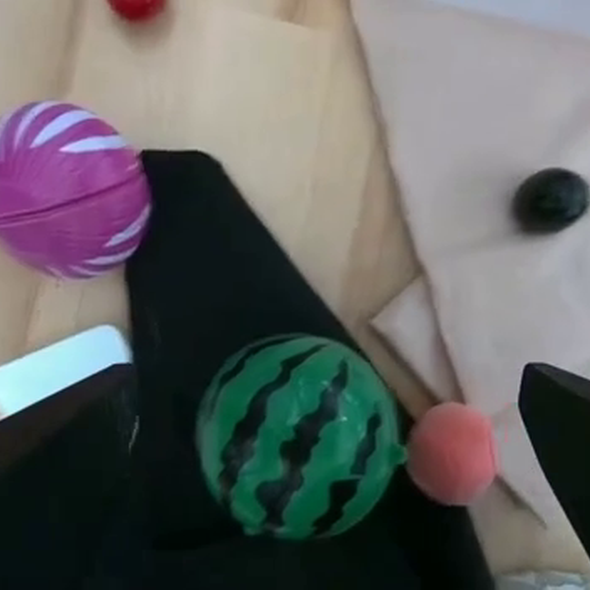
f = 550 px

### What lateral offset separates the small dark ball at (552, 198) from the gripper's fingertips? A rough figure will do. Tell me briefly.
Maybe 8 cm to the right.

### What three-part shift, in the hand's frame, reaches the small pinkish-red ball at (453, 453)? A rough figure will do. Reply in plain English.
To get to the small pinkish-red ball at (453, 453): 5 cm to the right, 6 cm down and 6 cm forward.

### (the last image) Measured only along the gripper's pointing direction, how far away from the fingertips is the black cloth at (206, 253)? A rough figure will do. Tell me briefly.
The black cloth at (206, 253): 9 cm.

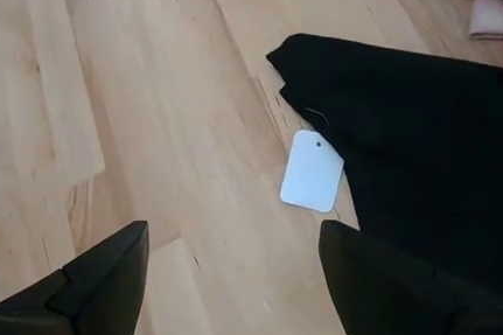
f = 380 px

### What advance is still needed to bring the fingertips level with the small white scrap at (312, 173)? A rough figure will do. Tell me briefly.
14 cm ahead.

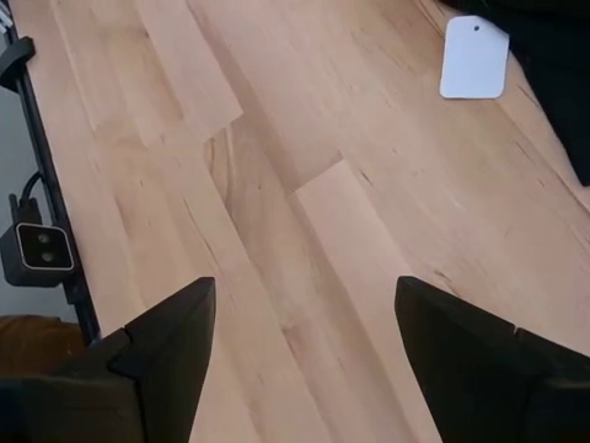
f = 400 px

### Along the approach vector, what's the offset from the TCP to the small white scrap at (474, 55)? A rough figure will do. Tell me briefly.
17 cm or so.

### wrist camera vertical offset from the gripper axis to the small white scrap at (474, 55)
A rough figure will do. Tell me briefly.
7 cm up.

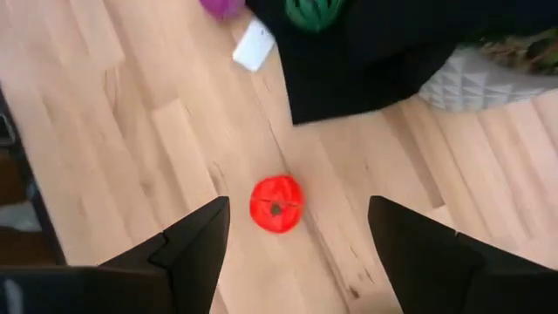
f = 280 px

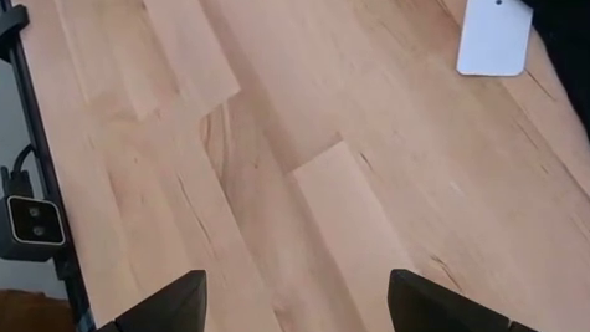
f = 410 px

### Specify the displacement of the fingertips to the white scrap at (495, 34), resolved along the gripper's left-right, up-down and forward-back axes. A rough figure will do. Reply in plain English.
Estimate: 12 cm to the right, 7 cm up and 16 cm forward.

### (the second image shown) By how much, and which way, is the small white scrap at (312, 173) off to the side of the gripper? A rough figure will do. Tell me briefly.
Around 6 cm to the right.

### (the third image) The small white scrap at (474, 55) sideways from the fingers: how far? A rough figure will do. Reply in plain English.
11 cm to the right to line up with the small white scrap at (474, 55).

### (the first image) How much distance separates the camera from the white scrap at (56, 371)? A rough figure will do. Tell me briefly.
About 20 cm.

